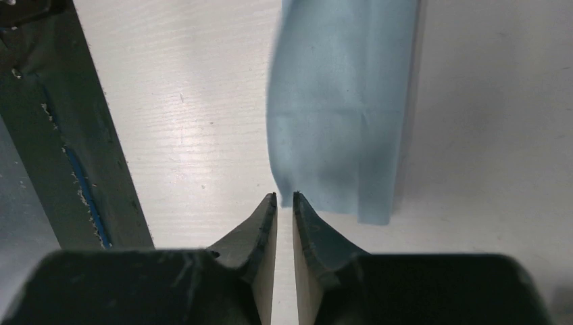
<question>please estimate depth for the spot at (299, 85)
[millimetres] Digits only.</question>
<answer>153</answer>
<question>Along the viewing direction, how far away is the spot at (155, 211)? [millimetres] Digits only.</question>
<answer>226</answer>
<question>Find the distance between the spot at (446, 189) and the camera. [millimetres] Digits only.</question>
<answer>148</answer>
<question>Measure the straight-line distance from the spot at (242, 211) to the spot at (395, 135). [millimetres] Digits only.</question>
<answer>109</answer>
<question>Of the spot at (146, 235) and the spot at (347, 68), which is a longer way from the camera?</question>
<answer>spot at (146, 235)</answer>
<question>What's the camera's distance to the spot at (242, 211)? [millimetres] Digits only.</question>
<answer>197</answer>
